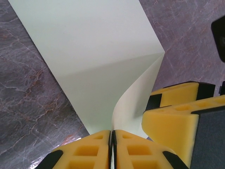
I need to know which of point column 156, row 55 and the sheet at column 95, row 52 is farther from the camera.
Point column 156, row 55.
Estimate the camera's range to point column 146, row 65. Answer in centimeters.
Approx. 17 centimeters.
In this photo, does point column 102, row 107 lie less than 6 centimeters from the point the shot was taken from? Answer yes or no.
No.
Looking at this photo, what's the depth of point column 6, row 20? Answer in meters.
Approx. 0.10 meters.
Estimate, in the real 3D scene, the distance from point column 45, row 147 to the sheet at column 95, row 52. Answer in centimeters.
Approx. 9 centimeters.
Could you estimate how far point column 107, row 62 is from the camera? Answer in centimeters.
Approx. 14 centimeters.
